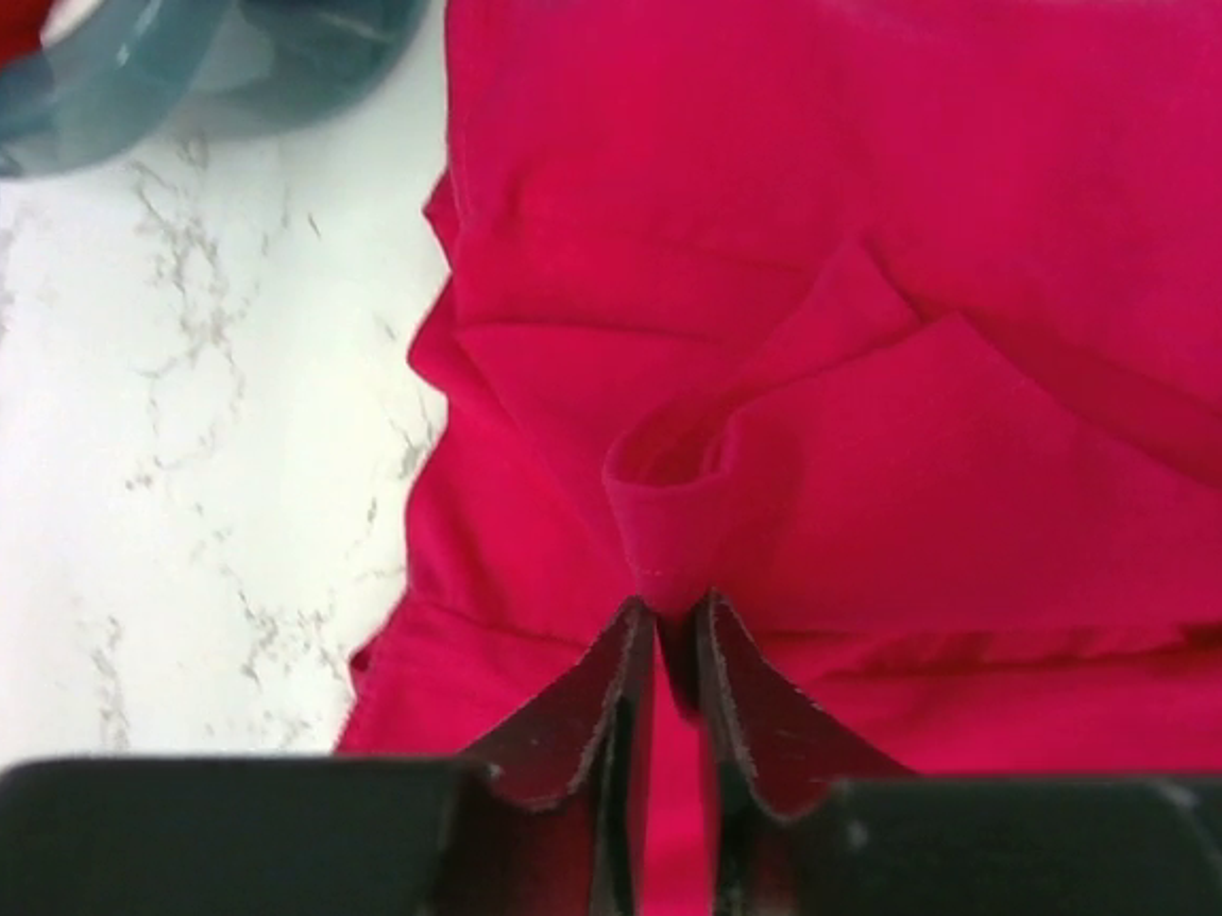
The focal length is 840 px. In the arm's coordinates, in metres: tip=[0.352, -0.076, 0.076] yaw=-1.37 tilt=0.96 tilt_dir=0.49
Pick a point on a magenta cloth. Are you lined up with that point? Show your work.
Magenta cloth: at (912, 324)
Spot straight below the gripper: (684, 613)
Gap right in the image ≈ 0.037 m
Gap up in the image ≈ 0.059 m
Image right, in the arm's axes = (cos(yaw), sin(yaw)) = (cos(-1.37), sin(-1.37)) = (0.199, -0.980)
Image up, in the arm's axes = (-sin(yaw), cos(yaw)) = (0.980, 0.199)
Move = gap right × image right + gap up × image up = 0.037 × (0.199, -0.980) + 0.059 × (0.980, 0.199) = (0.065, -0.025) m
New position = tip + move = (0.352, -0.076) + (0.065, -0.025) = (0.417, -0.101) m
Length of the move = √(0.065² + (-0.025)²) = 0.070 m
Lined up (within 0.02 m)? 0.070 ≥ 0.02, so no
